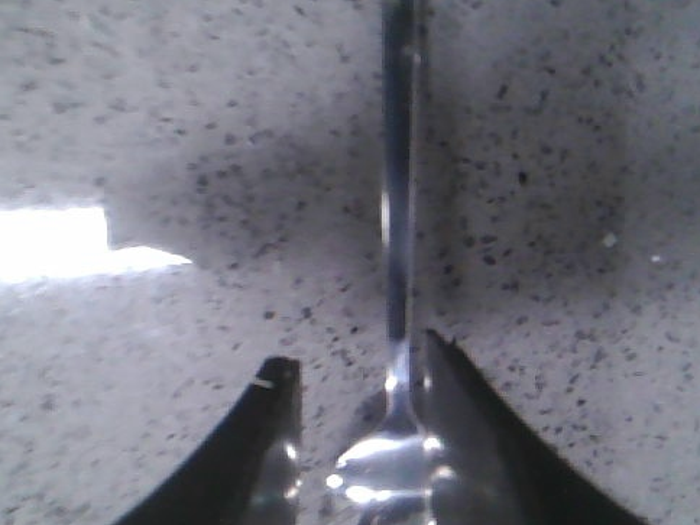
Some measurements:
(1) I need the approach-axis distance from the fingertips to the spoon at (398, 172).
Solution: Still 5.8 cm.
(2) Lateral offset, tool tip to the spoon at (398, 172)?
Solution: Roughly 0.7 cm right for the spoon at (398, 172).
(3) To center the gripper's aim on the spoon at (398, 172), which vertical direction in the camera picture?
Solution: Nudge it up.
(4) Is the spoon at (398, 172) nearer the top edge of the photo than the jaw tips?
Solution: Yes.
